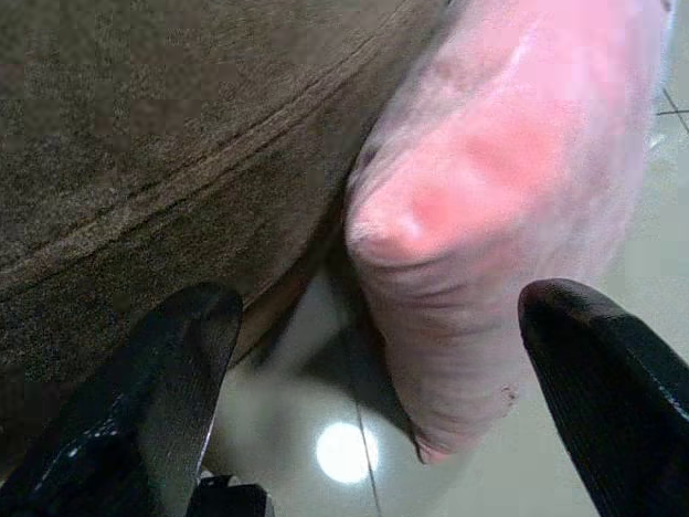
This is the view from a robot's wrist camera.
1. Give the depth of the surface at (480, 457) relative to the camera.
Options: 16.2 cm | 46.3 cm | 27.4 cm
46.3 cm
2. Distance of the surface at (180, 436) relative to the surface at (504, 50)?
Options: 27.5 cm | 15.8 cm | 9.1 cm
15.8 cm
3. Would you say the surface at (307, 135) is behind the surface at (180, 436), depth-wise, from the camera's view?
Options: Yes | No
Yes
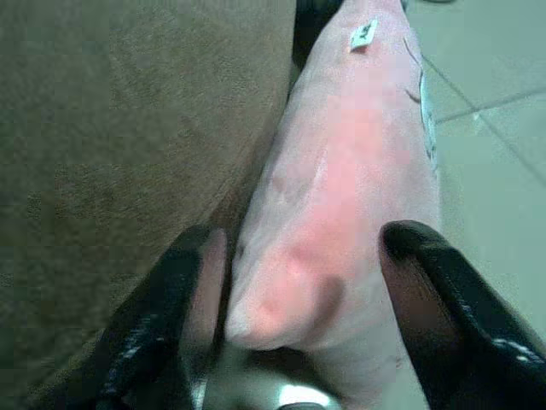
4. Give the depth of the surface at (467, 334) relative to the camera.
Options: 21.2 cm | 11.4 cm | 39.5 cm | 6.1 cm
6.1 cm
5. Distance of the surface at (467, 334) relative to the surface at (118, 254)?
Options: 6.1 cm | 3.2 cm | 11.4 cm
11.4 cm
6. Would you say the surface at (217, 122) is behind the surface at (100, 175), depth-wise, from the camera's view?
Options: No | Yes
Yes
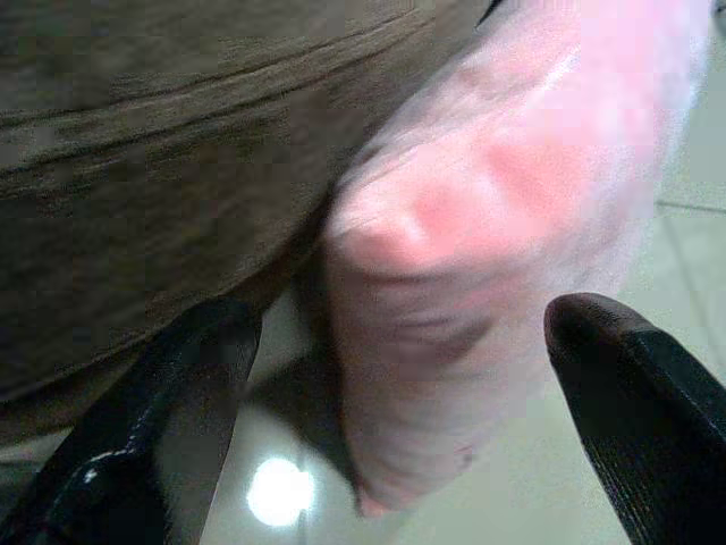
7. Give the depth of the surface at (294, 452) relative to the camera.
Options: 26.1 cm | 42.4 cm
42.4 cm
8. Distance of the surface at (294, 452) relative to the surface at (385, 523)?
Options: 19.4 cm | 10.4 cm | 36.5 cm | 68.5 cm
10.4 cm
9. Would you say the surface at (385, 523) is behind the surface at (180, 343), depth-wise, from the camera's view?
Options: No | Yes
Yes
